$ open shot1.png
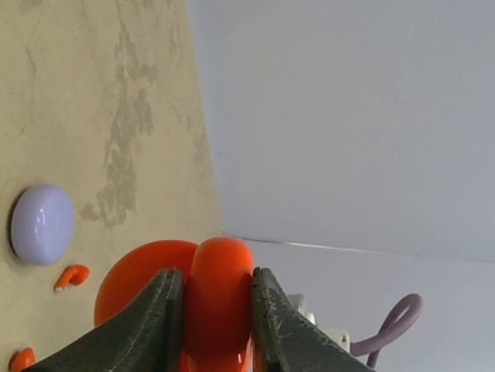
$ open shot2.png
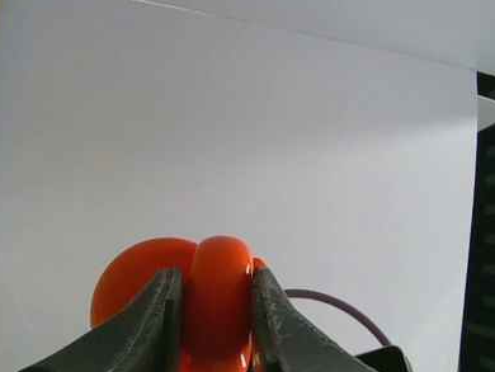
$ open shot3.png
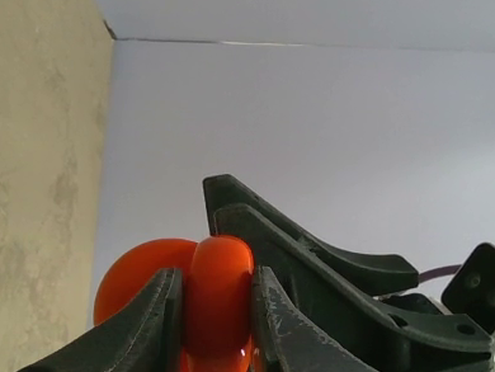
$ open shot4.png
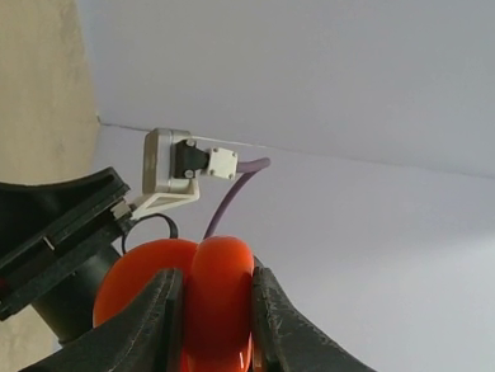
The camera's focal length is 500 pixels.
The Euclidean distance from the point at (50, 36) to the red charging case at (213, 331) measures 51 centimetres.
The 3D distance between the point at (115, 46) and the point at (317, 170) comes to 47 centimetres.
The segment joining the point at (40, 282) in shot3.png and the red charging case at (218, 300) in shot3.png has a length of 51 centimetres.
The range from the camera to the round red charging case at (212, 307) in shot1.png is 13 centimetres.
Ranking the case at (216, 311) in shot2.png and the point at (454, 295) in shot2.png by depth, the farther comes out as the point at (454, 295) in shot2.png.
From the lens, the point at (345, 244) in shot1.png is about 103 centimetres away.
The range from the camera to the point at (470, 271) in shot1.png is 100 centimetres.
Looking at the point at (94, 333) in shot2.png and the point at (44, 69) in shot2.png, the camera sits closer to the point at (94, 333) in shot2.png.
